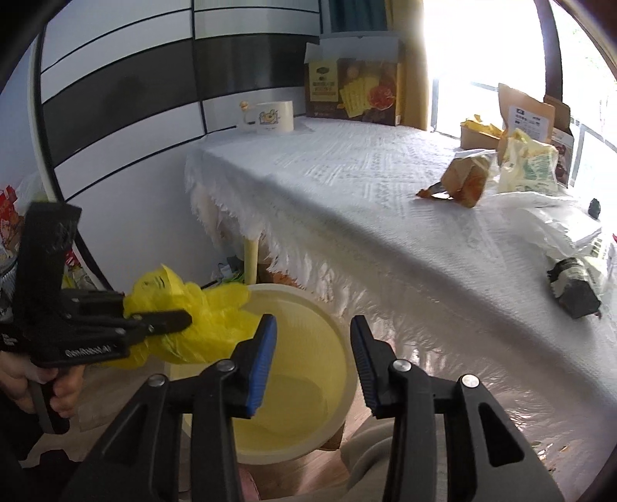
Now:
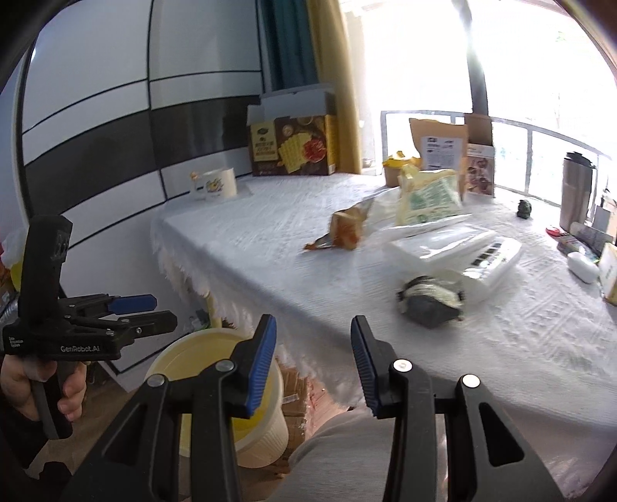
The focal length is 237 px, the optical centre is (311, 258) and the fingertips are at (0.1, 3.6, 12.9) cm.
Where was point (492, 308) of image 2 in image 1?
[603, 307]
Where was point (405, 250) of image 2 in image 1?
[545, 222]
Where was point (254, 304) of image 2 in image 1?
[358, 259]
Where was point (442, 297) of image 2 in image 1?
[592, 287]
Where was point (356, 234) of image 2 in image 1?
[482, 190]
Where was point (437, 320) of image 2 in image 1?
[581, 311]
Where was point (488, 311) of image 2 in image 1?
[602, 309]
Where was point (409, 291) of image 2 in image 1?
[566, 272]
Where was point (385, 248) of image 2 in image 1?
[506, 213]
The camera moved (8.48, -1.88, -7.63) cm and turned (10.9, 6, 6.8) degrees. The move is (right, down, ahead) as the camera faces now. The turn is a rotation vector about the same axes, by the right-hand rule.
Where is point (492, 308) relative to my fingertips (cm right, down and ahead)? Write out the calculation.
Same point in image 1: (603, 307)
Lens distortion: too large to triangulate
Estimated depth ≈ 16.8 cm
Right of the camera ≈ 16.6 cm
Down from the camera ≈ 4.6 cm
From the fingertips = (right, down, depth) - fingertips = (16.6, 4.6, 16.8) - (0.1, 3.6, 12.9) = (16.5, 1.0, 3.9) cm
Between the fingers? no
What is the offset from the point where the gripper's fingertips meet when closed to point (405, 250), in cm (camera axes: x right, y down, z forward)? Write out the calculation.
Same point in image 1: (545, 222)
Lens distortion: too large to triangulate
Estimated depth ≈ 22.3 cm
Right of the camera ≈ 9.3 cm
Down from the camera ≈ -0.8 cm
From the fingertips = (right, down, depth) - fingertips = (9.3, -0.8, 22.3) - (0.1, 3.6, 12.9) = (9.2, -4.4, 9.4) cm
Between the fingers? no
